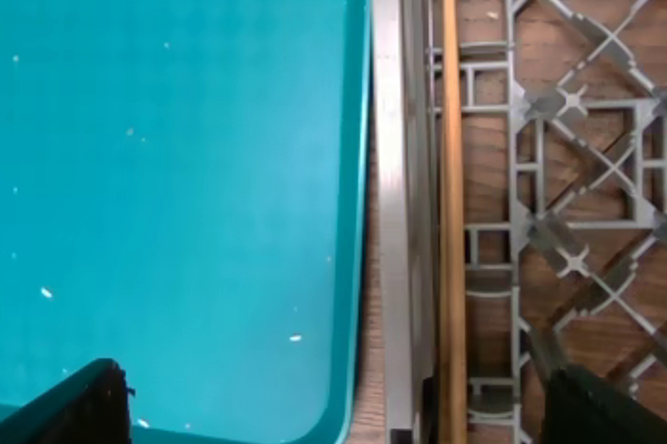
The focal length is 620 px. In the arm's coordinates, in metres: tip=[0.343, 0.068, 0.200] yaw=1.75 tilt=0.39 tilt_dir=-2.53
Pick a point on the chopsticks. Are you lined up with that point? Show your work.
Chopsticks: pixel (454, 210)
Where the gripper would land: (390, 252)
Gap right in the image ~ 0.021 m
Gap up in the image ~ 0.004 m
Image right, in the arm's axes = (cos(yaw), sin(yaw)) = (cos(1.75), sin(1.75)) = (-0.178, 0.984)
Image up, in the arm's axes = (-sin(yaw), cos(yaw)) = (-0.984, -0.178)
Move = gap right * image right + gap up * image up = 0.021 * (-0.178, 0.984) + 0.004 * (-0.984, -0.178) = (-0.008, 0.020) m
Target = tip + move = (0.343, 0.068) + (-0.008, 0.020) = (0.335, 0.088) m
Distance to move = sqrt((-0.008)**2 + 0.020**2) = 0.022 m
Lined up (within 0.02 m)? 0.022 >= 0.02, so no
